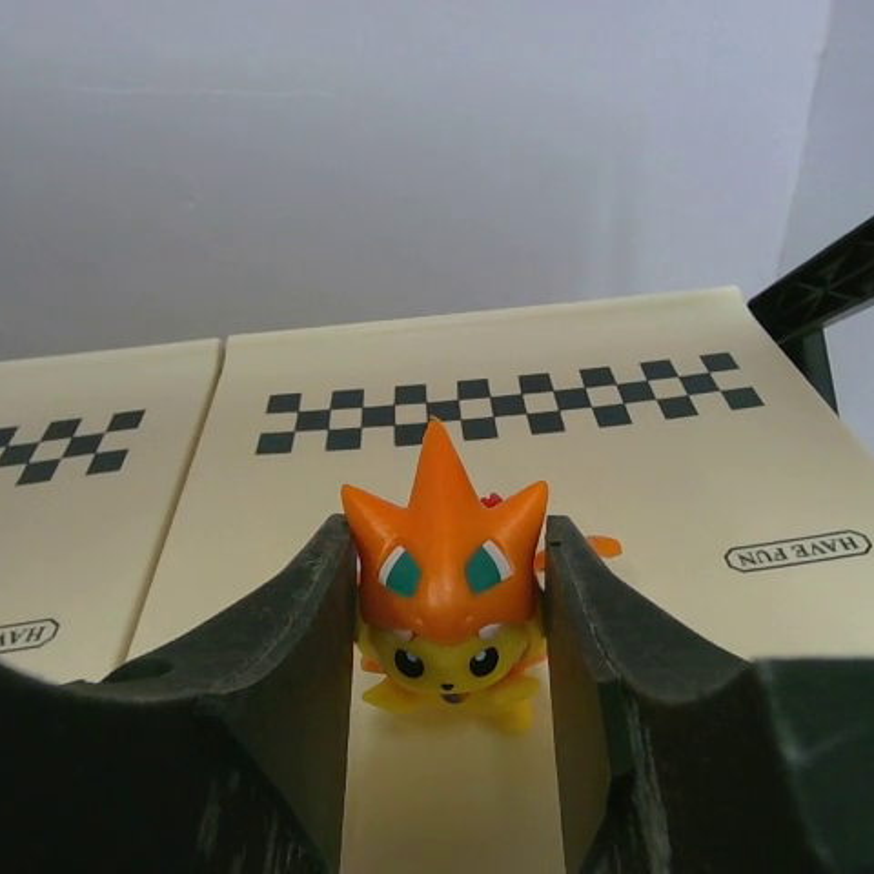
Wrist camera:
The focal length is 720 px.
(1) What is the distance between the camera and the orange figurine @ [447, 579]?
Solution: 12.4 centimetres
